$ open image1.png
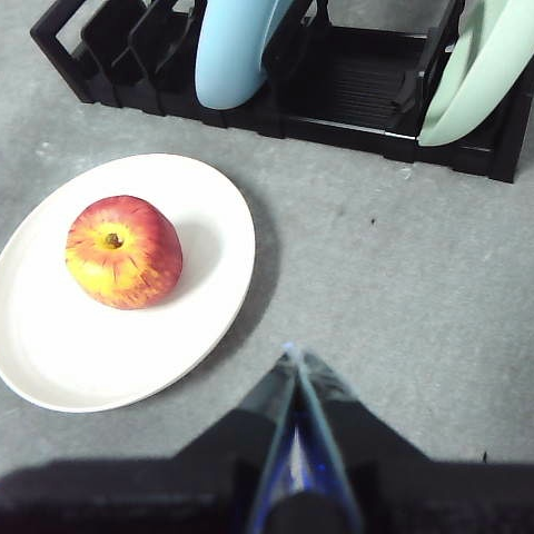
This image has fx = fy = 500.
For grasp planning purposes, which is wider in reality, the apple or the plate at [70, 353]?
The plate.
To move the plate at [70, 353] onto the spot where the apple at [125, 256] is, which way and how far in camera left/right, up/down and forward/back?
2.0 inches right / 2.6 inches up / 1.5 inches back.
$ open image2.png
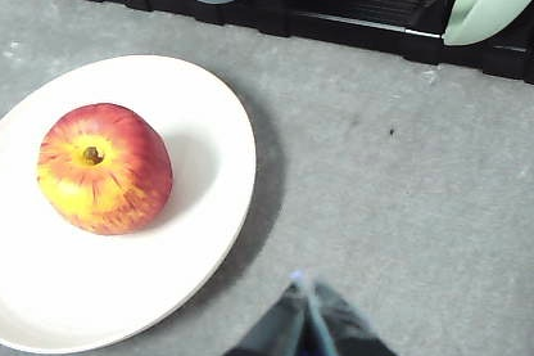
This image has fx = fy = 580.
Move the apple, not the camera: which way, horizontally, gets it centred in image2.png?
Right.
